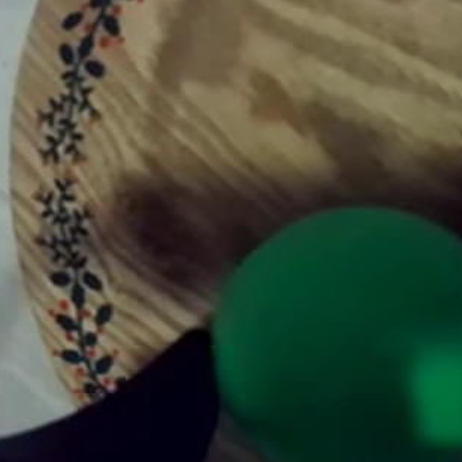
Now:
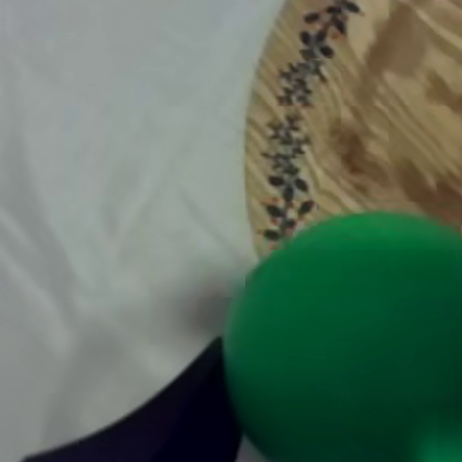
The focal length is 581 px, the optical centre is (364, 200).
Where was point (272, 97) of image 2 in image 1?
[35, 154]
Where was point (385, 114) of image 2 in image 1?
[191, 154]
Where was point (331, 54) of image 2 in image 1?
[101, 72]
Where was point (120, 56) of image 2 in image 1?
out of view
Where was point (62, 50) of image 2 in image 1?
out of view
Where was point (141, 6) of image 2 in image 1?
out of view
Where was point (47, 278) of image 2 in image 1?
out of view
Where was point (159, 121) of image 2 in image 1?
out of view
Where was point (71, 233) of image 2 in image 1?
out of view
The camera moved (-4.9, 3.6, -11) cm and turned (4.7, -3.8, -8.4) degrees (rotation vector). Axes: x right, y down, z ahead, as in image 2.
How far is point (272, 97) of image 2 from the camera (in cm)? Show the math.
Match in image 1: (35, 154)
Lens distortion: too large to triangulate
Estimated depth ≈ 28.9 cm
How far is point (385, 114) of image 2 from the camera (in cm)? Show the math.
Match in image 1: (191, 154)
Lens distortion: too large to triangulate
Estimated depth ≈ 28.3 cm
